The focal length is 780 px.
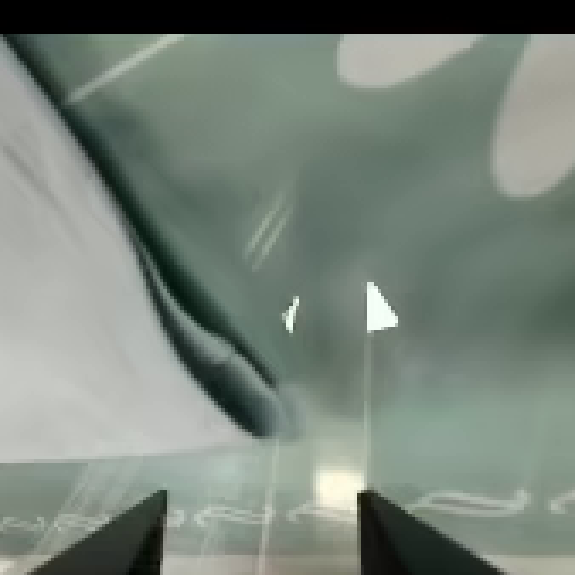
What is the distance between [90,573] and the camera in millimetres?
136

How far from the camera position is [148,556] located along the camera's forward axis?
0.17 metres

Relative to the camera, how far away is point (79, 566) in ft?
0.46

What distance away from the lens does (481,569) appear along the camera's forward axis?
0.14 meters

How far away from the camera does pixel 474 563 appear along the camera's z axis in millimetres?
146
